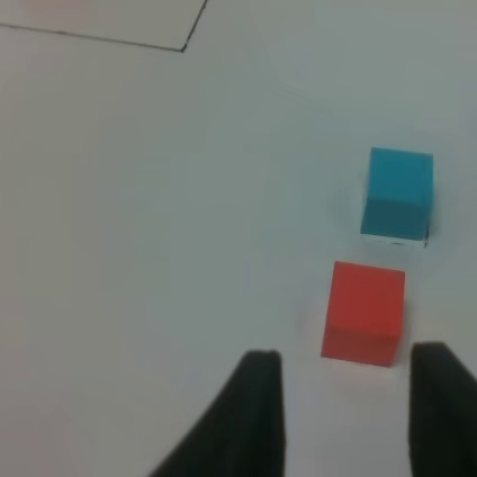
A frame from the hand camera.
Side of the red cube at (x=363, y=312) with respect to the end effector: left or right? right
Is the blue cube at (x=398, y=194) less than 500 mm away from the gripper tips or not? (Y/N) Y
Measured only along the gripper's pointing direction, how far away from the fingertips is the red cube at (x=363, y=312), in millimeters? 201
